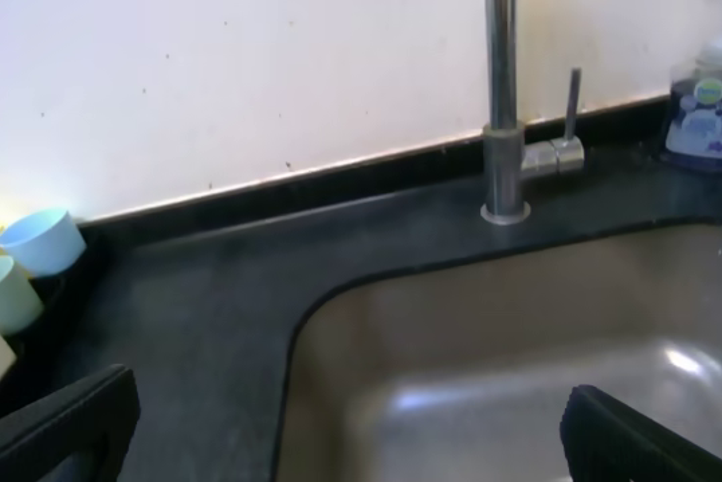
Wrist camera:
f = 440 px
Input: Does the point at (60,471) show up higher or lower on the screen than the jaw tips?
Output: The point at (60,471) is lower in the photo.
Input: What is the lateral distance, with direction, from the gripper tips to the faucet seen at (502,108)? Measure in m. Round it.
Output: For the fingers to line up with the faucet seen at (502,108), the hand should shift 0.12 m to the right.
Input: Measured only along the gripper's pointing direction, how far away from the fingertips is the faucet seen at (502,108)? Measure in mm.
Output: The forward offset of the faucet seen at (502,108) from the gripper's fingertips along the tool axis is 306 mm.
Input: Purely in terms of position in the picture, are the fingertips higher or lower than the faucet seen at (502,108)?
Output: The fingertips are lower in the picture.
